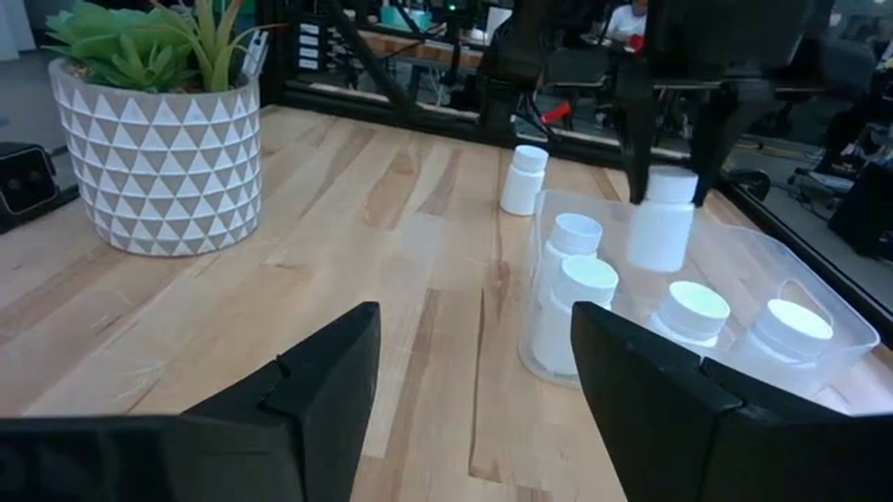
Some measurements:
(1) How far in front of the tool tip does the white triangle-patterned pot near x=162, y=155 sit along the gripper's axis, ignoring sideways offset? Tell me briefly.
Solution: 8.3 inches forward.
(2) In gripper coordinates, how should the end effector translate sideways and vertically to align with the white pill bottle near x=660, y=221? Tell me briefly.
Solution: It's 5.4 inches right and 1.4 inches down.
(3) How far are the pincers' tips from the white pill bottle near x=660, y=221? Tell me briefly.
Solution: The white pill bottle near x=660, y=221 is 9.7 inches away.
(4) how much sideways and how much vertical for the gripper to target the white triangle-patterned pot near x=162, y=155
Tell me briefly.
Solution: 8.0 inches left and 0.3 inches up, roughly.
